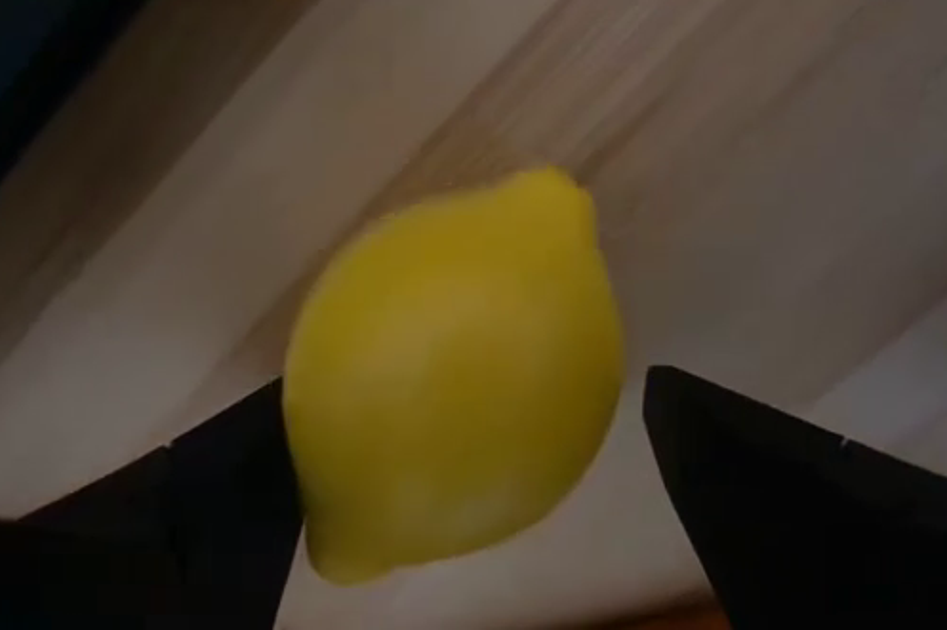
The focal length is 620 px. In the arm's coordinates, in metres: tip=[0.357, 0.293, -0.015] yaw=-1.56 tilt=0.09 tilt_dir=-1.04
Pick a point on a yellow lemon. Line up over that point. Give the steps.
Yellow lemon: pixel (454, 374)
Where the gripper would land: (486, 399)
Error right in the image ≈ -0.009 m
Error up in the image ≈ 0.018 m
Image right, in the arm's axes = (cos(yaw), sin(yaw)) = (cos(-1.56), sin(-1.56)) = (0.011, -1.000)
Image up, in the arm's axes = (-sin(yaw), cos(yaw)) = (1.000, 0.011)
Move = error right × image right + error up × image up = -0.009 × (0.011, -1.000) + 0.018 × (1.000, 0.011) = (0.018, 0.009) m
Goal = tip + move = (0.357, 0.293) + (0.018, 0.009) = (0.375, 0.302) m
Distance to move = √(0.018² + 0.009²) = 0.02012 m
Lined up to begin with (within 0.02 m)? 0.02012 ≥ 0.02, so no
